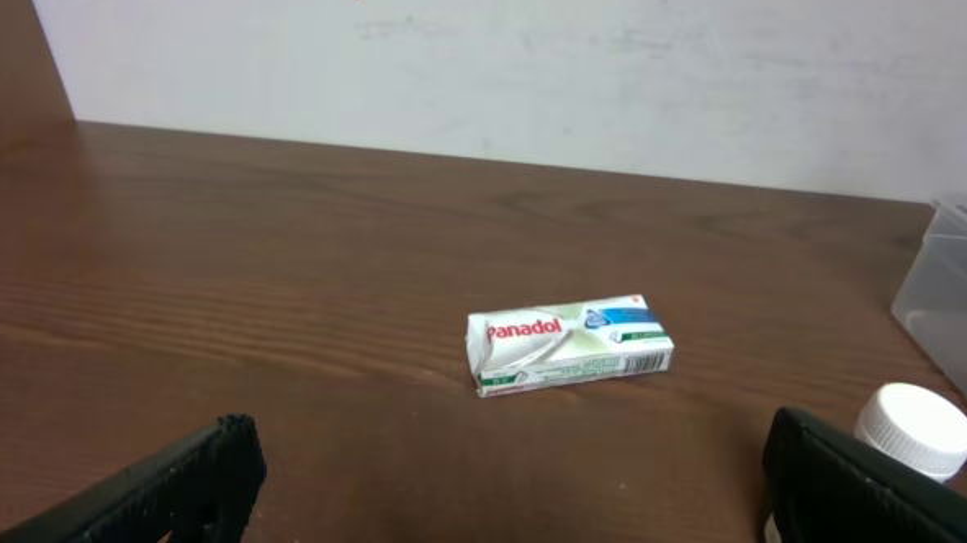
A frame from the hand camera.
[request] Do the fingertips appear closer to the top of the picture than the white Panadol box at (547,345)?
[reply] no
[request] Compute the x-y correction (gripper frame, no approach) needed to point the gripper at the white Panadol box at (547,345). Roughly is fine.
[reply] 1 in to the right, 5 in down
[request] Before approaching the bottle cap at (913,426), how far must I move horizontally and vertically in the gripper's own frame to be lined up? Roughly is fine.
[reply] 5 in to the right, 2 in down
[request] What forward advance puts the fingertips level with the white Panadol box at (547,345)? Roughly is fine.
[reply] 7 in
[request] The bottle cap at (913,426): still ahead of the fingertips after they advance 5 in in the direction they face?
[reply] no
